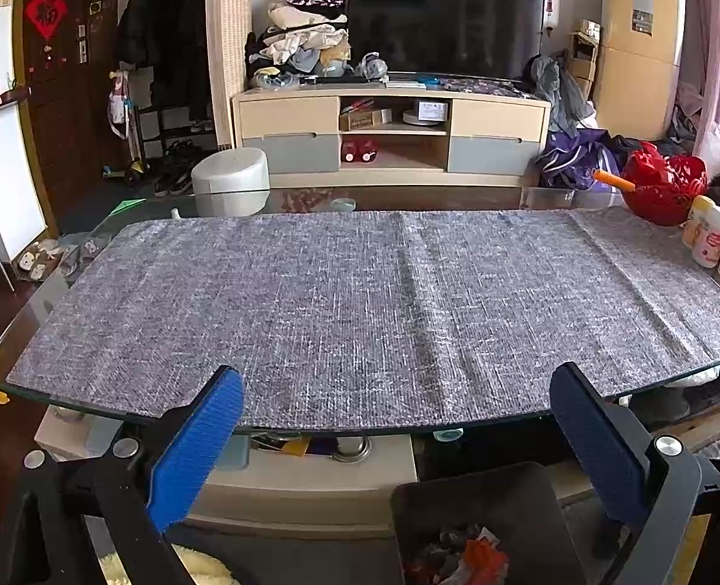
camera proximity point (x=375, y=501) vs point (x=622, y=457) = point (x=622, y=457)
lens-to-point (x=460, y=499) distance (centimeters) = 38
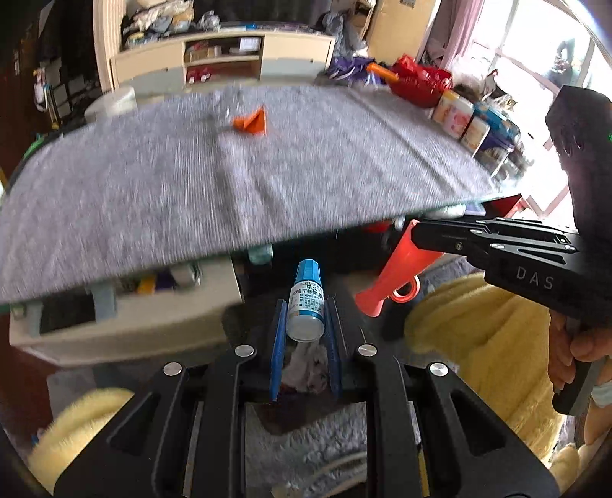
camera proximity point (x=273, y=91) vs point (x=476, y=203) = point (x=476, y=203)
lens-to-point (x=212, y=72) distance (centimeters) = 120
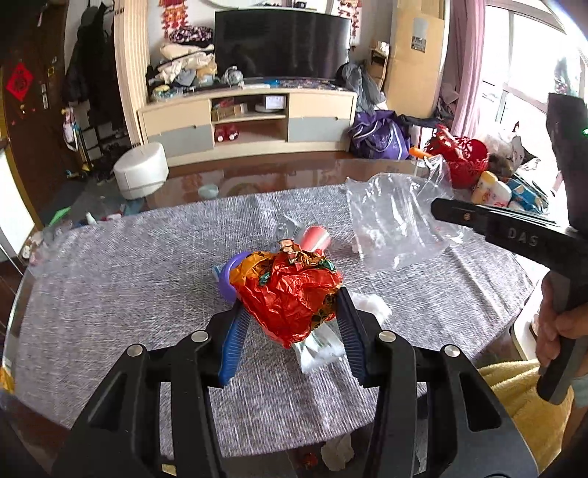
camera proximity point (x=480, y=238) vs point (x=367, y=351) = point (x=367, y=351)
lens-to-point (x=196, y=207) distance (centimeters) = 39
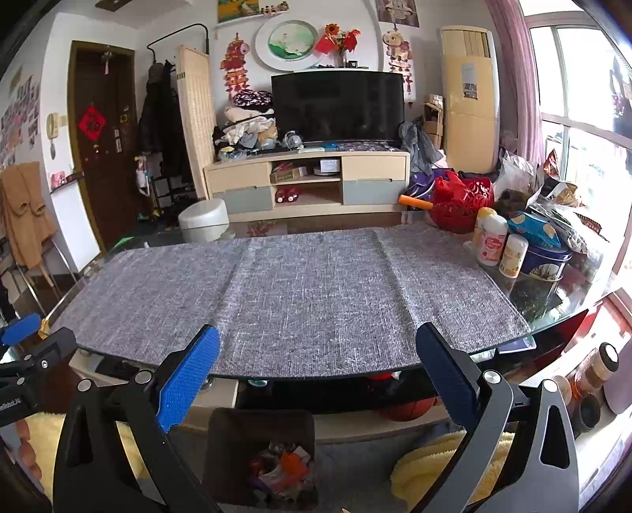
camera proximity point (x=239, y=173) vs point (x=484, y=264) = point (x=484, y=264)
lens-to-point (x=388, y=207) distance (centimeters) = 168
